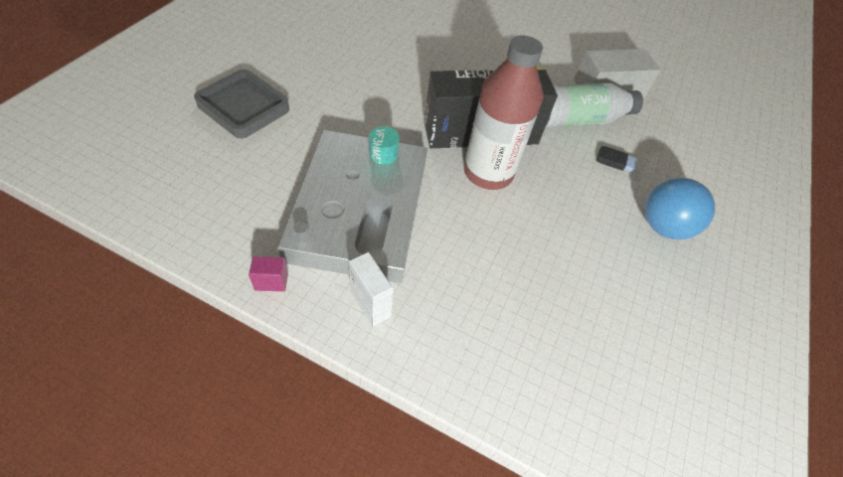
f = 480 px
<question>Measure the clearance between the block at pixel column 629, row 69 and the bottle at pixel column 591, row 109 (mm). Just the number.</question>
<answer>11</answer>
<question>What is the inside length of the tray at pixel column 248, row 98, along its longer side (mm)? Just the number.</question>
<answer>77</answer>
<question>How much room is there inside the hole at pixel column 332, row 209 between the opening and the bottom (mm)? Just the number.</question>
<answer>3</answer>
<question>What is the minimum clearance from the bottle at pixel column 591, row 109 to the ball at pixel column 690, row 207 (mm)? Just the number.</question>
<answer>123</answer>
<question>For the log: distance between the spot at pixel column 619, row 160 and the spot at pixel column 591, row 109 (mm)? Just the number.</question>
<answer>72</answer>
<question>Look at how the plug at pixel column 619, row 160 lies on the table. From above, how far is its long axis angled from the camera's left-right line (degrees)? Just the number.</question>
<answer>22</answer>
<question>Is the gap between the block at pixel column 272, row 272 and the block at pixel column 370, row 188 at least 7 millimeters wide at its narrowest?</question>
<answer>Yep</answer>
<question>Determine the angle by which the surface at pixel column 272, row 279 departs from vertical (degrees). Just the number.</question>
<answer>2</answer>
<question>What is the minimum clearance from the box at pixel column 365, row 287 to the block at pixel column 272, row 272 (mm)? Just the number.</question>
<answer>61</answer>
